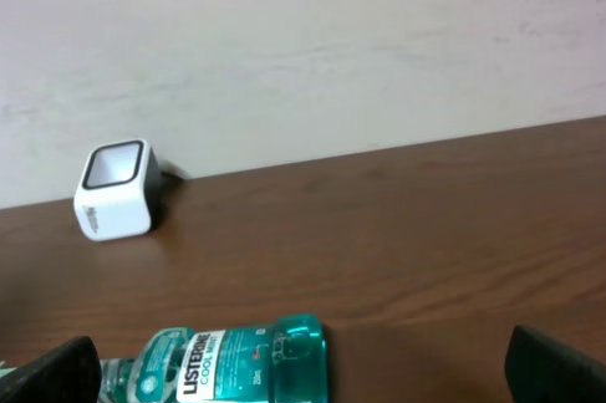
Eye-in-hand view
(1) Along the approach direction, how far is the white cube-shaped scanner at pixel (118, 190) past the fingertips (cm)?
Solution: The approach-axis offset between the TCP and the white cube-shaped scanner at pixel (118, 190) is 36.9 centimetres.
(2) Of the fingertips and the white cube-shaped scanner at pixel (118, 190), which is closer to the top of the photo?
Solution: The white cube-shaped scanner at pixel (118, 190) is closer to the top edge than the fingertips.
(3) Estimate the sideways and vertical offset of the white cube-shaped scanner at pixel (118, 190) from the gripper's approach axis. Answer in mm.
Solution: To line the gripper up with the white cube-shaped scanner at pixel (118, 190) in its own frame, it should move 207 millimetres to the left and 91 millimetres down.
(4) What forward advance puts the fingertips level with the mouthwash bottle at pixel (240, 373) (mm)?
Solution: Only counting the approach direction, the mouthwash bottle at pixel (240, 373) is forward of the fingertip plane by 117 millimetres.
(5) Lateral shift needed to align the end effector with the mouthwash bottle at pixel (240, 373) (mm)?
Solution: Measured sideways from the fingers, the position of the mouthwash bottle at pixel (240, 373) is 34 millimetres to the left.
